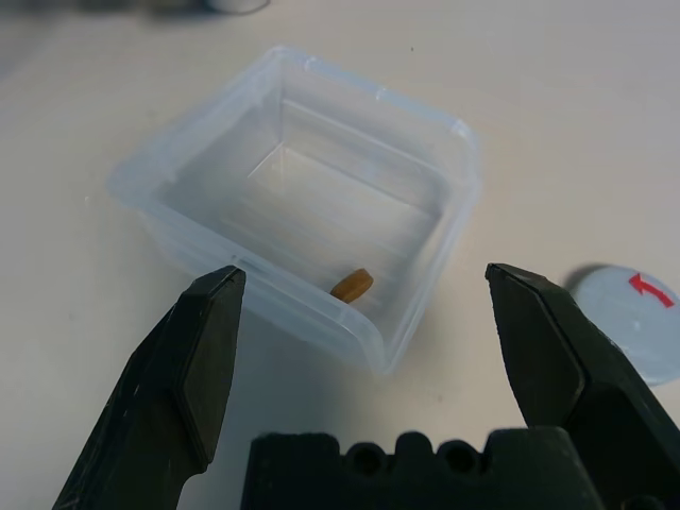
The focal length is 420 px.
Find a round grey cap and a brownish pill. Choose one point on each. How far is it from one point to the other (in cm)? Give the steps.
Round grey cap: at (628, 330), depth ≈ 17.9 cm
Brownish pill: at (353, 285), depth ≈ 18.1 cm
Offset across the image ≈ 12.0 cm
Depth offset = 18.1 - 17.9 = 0.2 cm
Straight-line distance = √(offset across the image² + depth offset²) = √(12.0² + 0.2²) = 12.0 cm
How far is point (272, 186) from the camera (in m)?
0.215
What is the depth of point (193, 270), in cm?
19.5
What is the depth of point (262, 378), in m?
0.175
